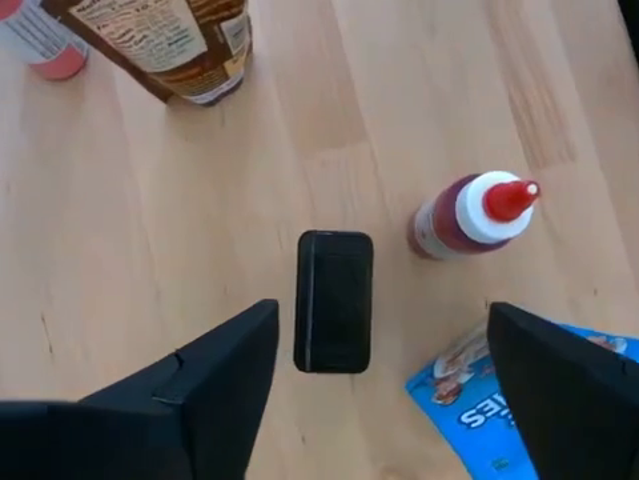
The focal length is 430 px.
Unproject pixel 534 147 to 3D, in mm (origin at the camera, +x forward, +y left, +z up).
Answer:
(265, -136, 59)

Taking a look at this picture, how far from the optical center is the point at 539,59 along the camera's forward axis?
0.272m

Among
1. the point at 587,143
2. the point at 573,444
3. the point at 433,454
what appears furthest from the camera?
the point at 587,143

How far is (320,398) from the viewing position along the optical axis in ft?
0.816

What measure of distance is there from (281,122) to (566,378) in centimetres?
22.6

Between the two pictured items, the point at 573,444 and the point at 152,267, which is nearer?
the point at 573,444

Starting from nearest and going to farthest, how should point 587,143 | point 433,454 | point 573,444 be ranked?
1. point 573,444
2. point 433,454
3. point 587,143

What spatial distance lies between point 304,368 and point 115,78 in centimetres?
21.2

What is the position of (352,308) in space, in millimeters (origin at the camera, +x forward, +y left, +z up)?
(174, -13, -28)

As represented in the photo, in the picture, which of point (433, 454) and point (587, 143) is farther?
point (587, 143)

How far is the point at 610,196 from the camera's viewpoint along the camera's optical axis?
0.263 metres

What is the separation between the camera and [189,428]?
0.061 m

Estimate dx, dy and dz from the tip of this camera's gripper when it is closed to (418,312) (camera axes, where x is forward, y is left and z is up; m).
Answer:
(0.145, -0.043, -0.023)

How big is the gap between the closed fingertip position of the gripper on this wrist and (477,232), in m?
0.078

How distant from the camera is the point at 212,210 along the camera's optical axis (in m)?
0.259

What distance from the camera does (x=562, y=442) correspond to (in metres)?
0.073

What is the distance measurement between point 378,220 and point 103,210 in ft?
0.534

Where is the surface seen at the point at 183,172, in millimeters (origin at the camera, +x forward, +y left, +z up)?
(261, 81, 40)

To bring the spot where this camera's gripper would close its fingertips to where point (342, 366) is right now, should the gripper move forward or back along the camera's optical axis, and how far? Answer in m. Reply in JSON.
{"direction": "forward", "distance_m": 0.063}

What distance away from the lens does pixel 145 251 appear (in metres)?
0.256

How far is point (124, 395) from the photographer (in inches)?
2.40

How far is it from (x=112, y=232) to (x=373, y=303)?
6.24 inches

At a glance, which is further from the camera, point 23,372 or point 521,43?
point 521,43

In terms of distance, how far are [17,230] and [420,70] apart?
0.259m

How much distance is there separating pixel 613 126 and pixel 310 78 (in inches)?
7.76

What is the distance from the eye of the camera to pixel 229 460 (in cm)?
7.6

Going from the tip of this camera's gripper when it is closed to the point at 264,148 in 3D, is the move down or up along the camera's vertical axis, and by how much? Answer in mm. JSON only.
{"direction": "up", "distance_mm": 75}
